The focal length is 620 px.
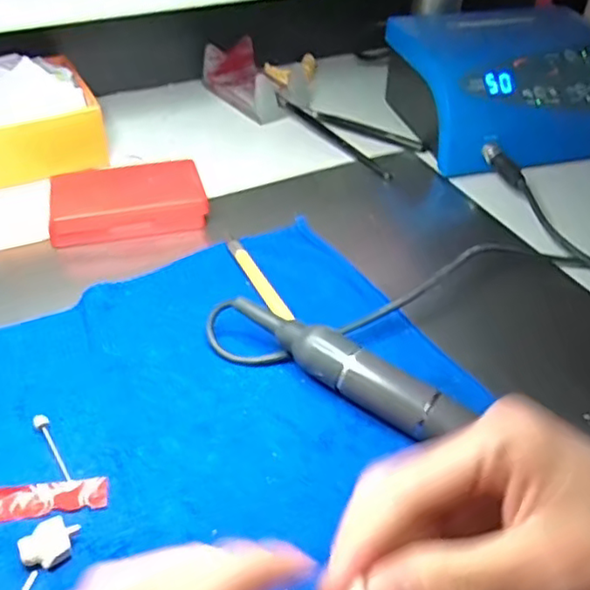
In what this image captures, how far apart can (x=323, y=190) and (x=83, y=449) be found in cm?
28.0

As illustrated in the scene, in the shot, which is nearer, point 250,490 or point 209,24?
point 250,490

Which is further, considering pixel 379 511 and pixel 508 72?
pixel 508 72

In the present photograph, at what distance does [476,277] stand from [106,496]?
0.273m

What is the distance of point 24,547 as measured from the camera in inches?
10.27

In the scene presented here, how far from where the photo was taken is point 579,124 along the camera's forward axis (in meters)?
0.519

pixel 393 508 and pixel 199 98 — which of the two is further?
pixel 199 98

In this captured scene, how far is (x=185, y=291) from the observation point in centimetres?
39.9

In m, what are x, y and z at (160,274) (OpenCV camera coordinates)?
(-0.089, -0.014, 0.411)

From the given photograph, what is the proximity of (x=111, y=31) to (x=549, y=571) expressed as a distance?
0.578 meters

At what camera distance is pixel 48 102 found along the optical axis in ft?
1.635

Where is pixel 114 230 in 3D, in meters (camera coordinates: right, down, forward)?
(-0.126, -0.045, 0.435)

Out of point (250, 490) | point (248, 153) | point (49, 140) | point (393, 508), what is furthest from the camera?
point (248, 153)

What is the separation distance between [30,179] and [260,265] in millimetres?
216

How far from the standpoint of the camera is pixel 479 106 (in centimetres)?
50.3

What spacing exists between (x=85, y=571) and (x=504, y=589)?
173mm

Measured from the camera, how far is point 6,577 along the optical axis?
10.37 inches

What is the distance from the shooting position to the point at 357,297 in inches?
15.69

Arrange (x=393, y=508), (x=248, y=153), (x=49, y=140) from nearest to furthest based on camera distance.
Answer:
(x=393, y=508)
(x=49, y=140)
(x=248, y=153)

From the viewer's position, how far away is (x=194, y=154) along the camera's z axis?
575mm

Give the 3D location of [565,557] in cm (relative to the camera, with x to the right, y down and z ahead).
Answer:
(8.4, 8.2, 19.4)

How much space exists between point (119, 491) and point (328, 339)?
0.128m

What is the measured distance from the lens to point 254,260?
414 millimetres
